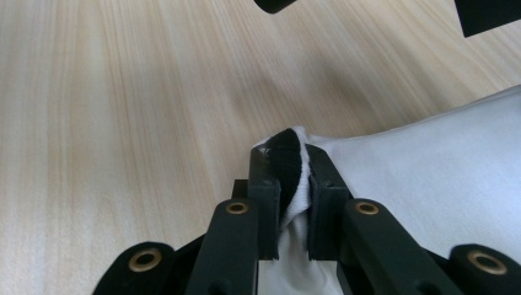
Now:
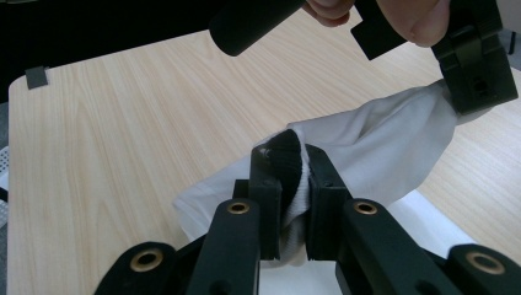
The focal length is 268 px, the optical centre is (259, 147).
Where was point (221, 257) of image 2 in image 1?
on the gripper
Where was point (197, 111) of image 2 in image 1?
[298, 33]
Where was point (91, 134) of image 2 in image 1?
[101, 46]
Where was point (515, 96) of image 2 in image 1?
moved
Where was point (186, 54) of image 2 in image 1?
out of view
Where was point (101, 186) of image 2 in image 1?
[108, 161]
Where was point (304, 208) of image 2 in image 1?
moved
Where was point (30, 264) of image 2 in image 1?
out of view
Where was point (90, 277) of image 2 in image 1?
out of view
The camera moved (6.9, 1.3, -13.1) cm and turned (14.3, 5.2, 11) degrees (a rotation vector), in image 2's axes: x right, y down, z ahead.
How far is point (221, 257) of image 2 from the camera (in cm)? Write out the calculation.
Match in image 1: it moves with the camera, so can't triangulate
Depth by eye ≈ 5.4 cm
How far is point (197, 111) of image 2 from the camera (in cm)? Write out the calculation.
Match in image 1: (298, 33)
Lens distortion: small
With the camera's turn undone = (298, 33) rotated by (-14.3, -5.2, -11) degrees = (257, 103)
Parallax in x = 257 − 197 = 60 px
Pixels from centre = 257 − 259 = -2 px
Depth = (focal length × move right − pixels from centre × move ahead) / parallax = (268 × 6.9 − (-2) × (-13.1)) / 60 = (1849.2 − 26.2) / 60 = 1823 / 60 = 30.4 cm
